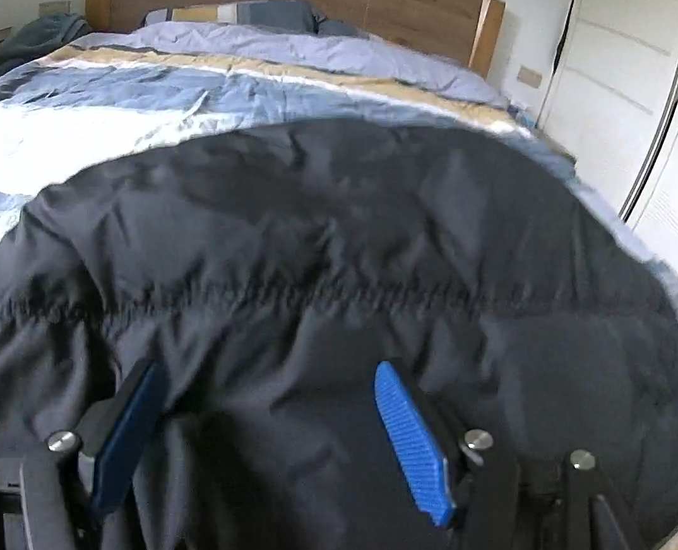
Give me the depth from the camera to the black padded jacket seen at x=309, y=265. 6 inches.
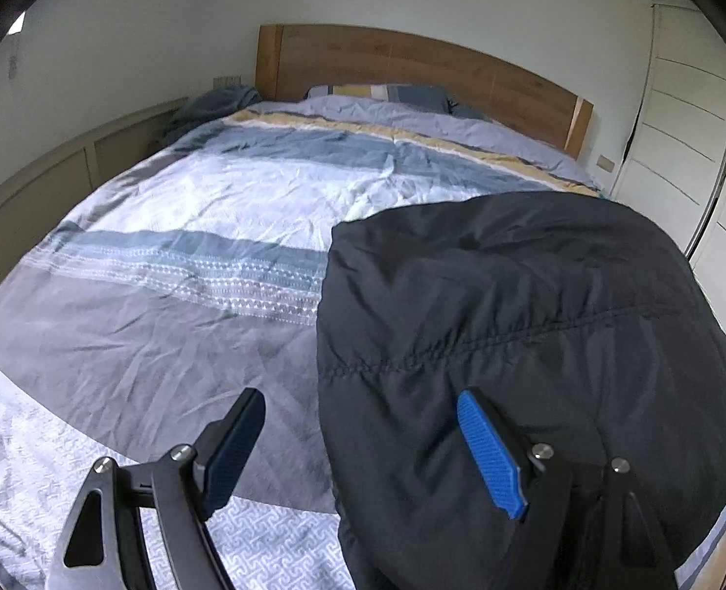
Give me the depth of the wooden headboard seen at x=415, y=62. 46 inches.
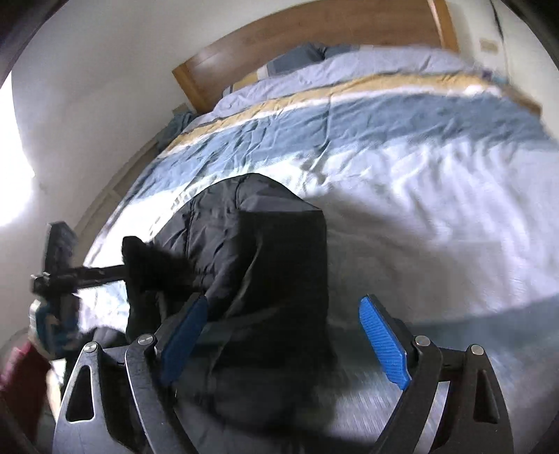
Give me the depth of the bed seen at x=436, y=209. 9 inches.
